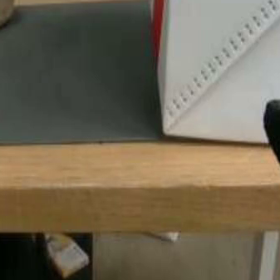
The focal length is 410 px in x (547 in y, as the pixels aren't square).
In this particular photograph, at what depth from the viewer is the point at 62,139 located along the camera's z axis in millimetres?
223

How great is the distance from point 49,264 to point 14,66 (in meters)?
0.899

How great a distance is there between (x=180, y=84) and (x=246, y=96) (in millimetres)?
33

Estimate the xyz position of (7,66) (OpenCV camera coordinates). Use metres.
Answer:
(-0.116, -0.047, 0.335)

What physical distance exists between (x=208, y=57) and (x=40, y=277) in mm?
1030

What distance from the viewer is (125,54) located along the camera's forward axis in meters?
0.354

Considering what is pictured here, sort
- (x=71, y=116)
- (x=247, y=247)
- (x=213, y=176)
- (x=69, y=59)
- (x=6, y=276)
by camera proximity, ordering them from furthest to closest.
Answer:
(x=247, y=247) → (x=6, y=276) → (x=69, y=59) → (x=71, y=116) → (x=213, y=176)

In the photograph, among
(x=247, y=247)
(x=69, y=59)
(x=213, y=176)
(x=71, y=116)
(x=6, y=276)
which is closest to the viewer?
(x=213, y=176)

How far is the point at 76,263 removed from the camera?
116.3cm

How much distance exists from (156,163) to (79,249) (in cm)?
104.1

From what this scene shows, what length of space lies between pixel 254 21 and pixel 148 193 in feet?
0.270

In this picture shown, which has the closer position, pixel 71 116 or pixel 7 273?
pixel 71 116

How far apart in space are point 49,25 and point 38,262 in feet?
2.715

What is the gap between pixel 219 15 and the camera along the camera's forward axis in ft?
0.680

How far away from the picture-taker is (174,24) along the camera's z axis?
8.24 inches

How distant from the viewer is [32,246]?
1.233 m

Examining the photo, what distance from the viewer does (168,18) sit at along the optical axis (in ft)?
0.689

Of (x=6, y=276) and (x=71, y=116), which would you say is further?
(x=6, y=276)

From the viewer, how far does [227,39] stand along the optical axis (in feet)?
0.691

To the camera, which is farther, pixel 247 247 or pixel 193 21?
pixel 247 247

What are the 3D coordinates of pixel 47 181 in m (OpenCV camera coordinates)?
(-0.045, 0.015, 0.191)

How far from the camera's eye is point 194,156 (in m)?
0.215

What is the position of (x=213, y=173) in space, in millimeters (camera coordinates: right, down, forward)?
(33, 11, 202)
